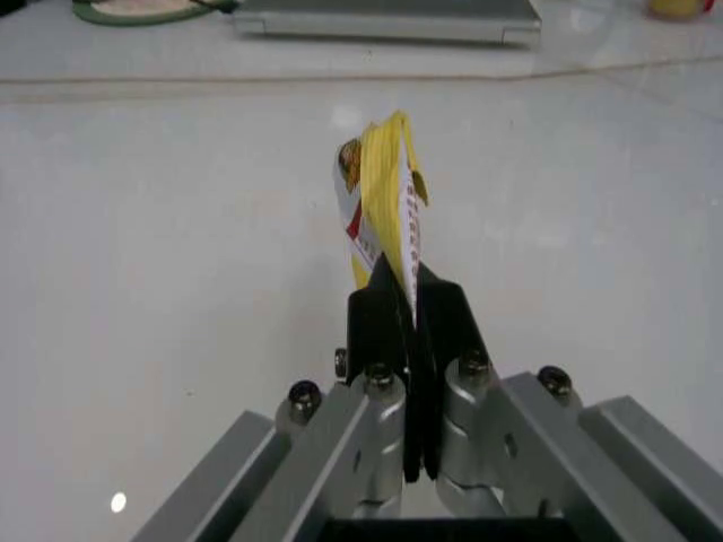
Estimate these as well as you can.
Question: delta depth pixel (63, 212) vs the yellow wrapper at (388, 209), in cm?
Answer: Estimated 10.0 centimeters.

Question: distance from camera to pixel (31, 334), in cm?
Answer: Depth: 16.8 centimeters.

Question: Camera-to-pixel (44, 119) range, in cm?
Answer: It's 28.7 centimeters away.

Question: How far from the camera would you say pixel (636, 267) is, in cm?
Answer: It's roughly 18.5 centimeters from the lens.

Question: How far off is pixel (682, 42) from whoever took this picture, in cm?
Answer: Estimated at 35.1 centimeters.

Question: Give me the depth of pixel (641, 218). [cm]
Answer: It's about 20.7 centimeters away.

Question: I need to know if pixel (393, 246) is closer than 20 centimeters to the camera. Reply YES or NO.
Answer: YES

